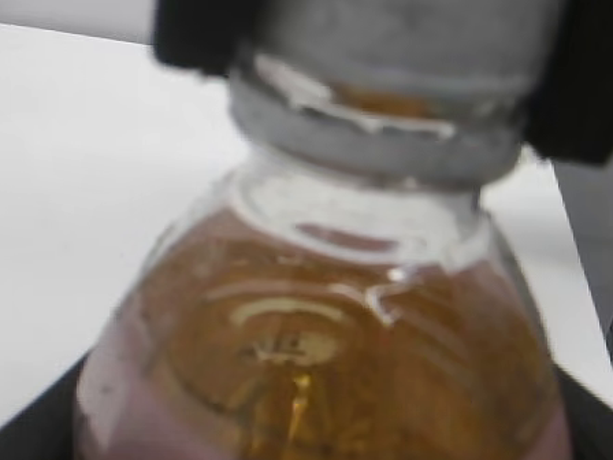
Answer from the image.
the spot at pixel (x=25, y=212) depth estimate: 15.1 inches
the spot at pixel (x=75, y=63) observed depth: 23.4 inches
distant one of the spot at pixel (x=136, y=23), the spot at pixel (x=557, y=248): The spot at pixel (x=136, y=23)
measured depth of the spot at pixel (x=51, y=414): 3.1 inches
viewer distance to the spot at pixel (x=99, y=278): 13.4 inches
